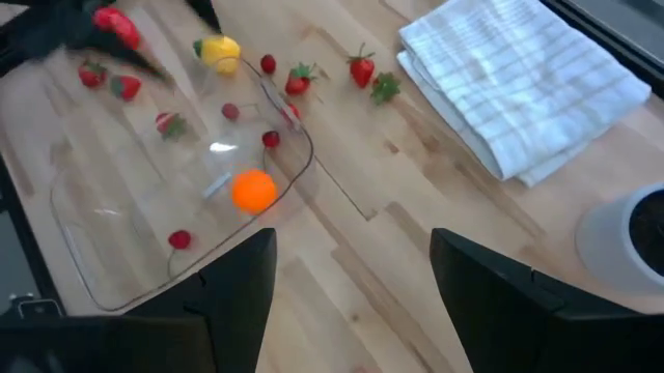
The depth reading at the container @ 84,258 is 43.2 centimeters.
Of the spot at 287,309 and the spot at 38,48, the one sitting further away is the spot at 38,48.
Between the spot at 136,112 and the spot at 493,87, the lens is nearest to the spot at 493,87.
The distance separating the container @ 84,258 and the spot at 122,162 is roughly 13.6 centimeters.
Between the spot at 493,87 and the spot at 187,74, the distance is 42.4 centimeters.
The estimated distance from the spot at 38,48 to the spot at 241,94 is 37.3 centimeters.
